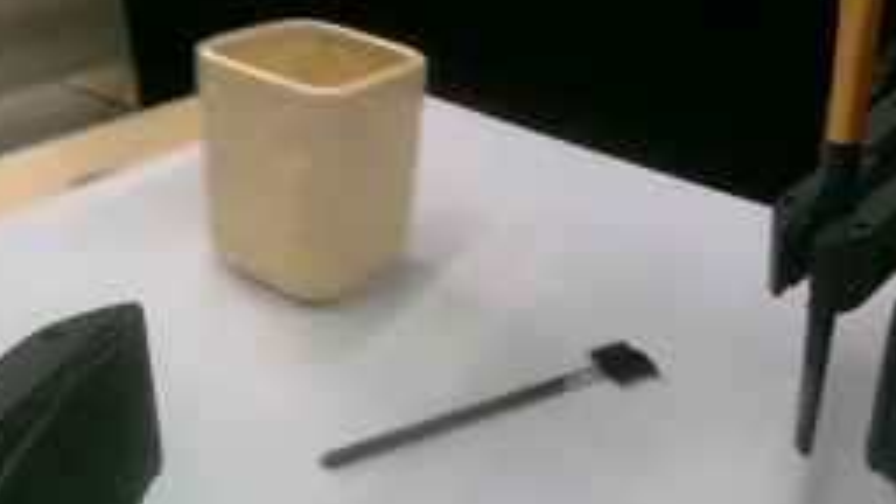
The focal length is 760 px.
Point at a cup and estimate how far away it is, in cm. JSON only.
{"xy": [292, 183], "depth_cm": 32.4}
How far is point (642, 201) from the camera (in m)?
0.51
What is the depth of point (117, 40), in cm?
169.9
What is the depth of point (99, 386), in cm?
7.5
